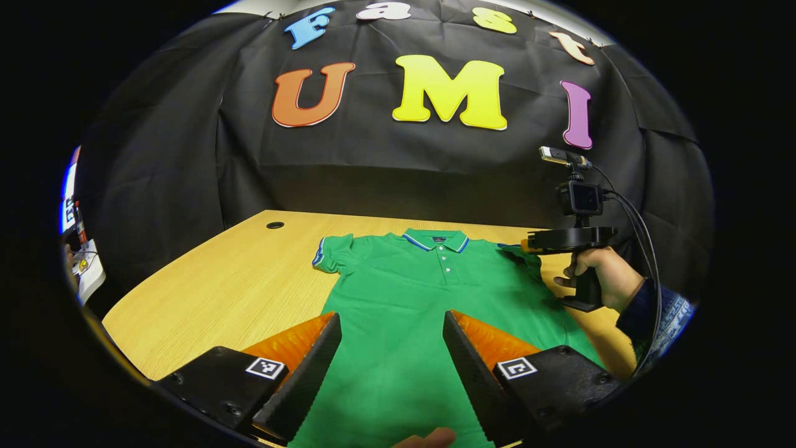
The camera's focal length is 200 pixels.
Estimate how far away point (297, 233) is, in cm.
50.3
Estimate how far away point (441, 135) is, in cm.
49.9
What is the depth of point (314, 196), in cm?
61.3
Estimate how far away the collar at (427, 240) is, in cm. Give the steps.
Actual span ≈ 15.6 cm
Edge pixels: (406, 239), (467, 242)
Span in pixels = √((467 - 406)² + (242 - 239)²) = 61 px
Depth = focal length · actual span / span in pixels = 200 · 15.6 / 61 = 51.1 cm
